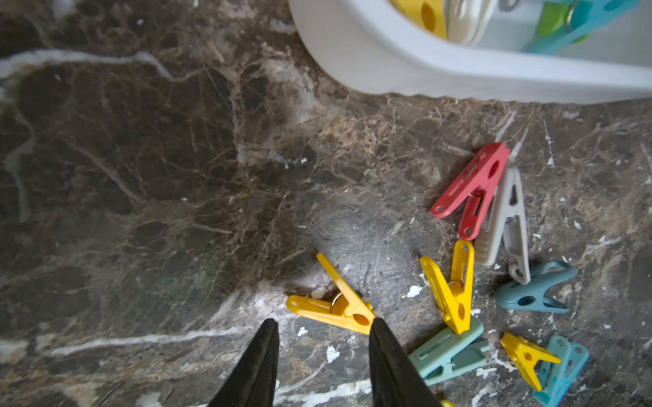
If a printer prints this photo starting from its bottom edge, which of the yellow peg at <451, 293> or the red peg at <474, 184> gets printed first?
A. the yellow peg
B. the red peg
A
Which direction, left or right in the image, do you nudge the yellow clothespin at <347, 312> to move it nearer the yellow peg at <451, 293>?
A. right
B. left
A
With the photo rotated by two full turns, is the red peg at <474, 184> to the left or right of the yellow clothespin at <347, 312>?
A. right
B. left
A
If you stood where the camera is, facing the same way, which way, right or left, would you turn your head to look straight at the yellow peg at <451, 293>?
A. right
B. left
A
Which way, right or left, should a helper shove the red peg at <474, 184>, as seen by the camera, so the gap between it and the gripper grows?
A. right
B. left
A
